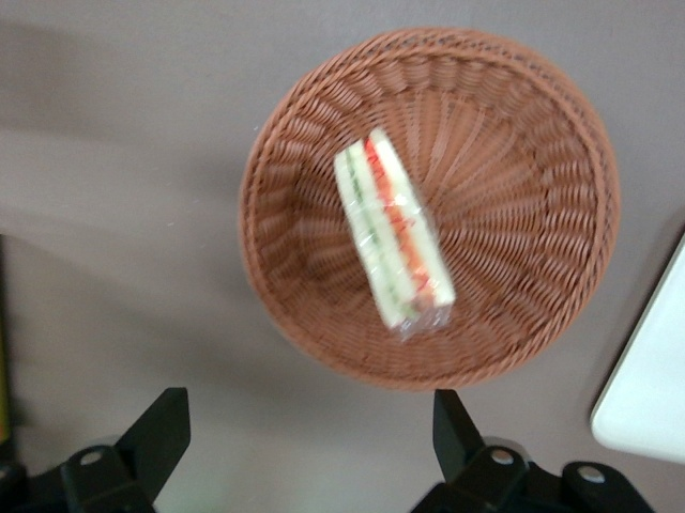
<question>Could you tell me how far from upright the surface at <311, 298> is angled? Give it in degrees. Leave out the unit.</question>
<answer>33</answer>
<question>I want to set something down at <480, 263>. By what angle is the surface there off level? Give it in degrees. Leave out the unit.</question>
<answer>1</answer>
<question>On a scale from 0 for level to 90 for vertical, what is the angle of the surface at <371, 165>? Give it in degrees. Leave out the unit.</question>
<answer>47</answer>
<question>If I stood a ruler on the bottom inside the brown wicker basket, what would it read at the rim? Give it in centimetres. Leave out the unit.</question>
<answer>4.5</answer>
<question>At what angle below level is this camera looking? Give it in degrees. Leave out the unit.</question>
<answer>70</answer>
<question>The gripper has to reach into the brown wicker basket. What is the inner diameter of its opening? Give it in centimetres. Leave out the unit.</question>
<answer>27.2</answer>
